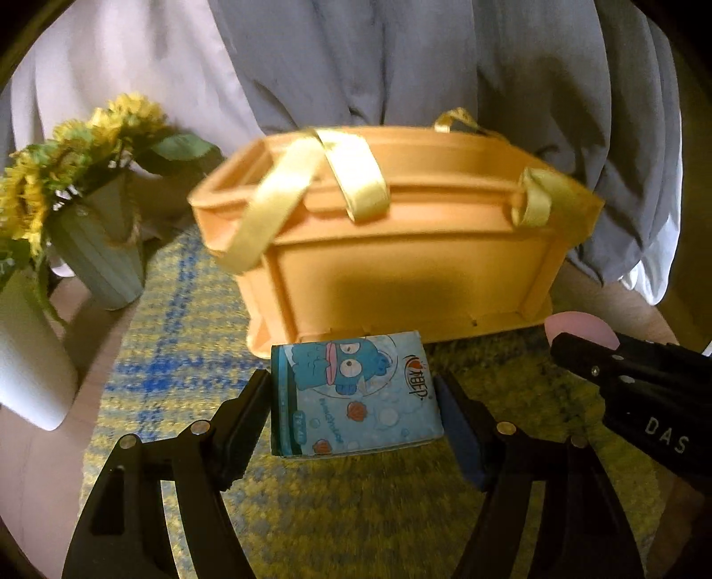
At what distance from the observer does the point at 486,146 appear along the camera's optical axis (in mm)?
261

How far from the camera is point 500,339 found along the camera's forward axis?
22.3 centimetres

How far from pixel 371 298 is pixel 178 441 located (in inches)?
6.09

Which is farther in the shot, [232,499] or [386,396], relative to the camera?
[232,499]

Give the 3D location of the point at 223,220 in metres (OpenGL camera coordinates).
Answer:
(-0.068, 0.043, -0.129)

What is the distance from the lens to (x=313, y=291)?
7.27 inches

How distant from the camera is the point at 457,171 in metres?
0.284

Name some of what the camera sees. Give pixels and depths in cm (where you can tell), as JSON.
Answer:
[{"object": "orange plastic basket", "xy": [401, 263], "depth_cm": 17.3}, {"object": "sponge", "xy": [579, 330], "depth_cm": 11.9}, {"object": "blue tissue pack", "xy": [356, 397], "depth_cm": 10.2}, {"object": "white pot", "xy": [31, 356]}]

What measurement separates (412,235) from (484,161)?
0.702 feet

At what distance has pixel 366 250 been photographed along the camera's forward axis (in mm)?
163

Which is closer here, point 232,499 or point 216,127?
point 232,499

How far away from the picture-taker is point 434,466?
152 millimetres

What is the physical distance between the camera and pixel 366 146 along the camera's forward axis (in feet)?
0.366

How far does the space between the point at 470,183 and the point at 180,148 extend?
1.105ft

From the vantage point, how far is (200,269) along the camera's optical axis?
298 mm

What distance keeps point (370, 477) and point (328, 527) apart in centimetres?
4.4

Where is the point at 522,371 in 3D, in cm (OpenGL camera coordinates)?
(14.6, -5.9, -19.7)

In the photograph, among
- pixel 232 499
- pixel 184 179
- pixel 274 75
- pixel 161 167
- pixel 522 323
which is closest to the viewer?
pixel 232 499
